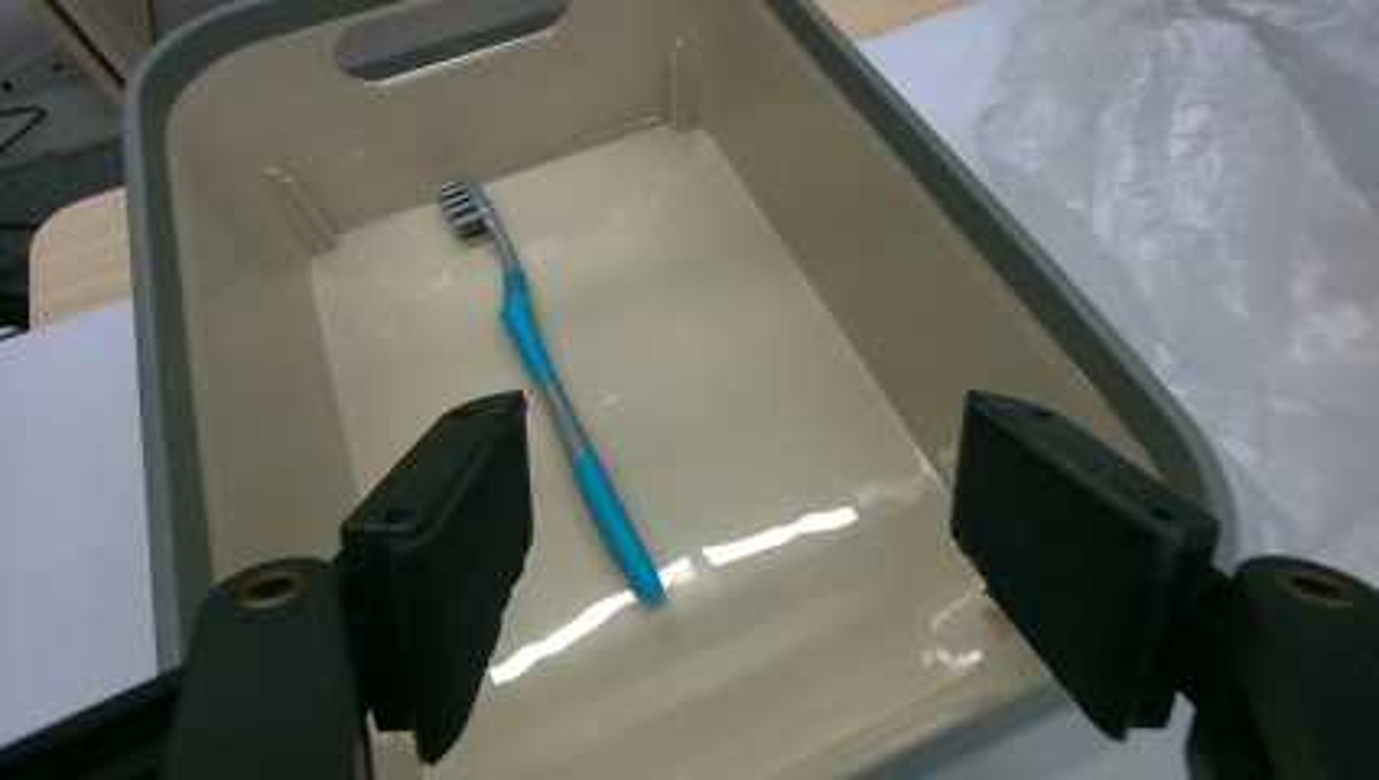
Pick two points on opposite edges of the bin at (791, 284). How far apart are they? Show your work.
Real size ≈ 21.2 cm
Opposite edges: (144, 388), (1159, 388)
Size in pixels = 1159 − 144 = 1015 px
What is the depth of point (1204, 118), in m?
0.29
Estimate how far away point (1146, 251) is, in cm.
26.8
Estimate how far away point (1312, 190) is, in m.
0.28
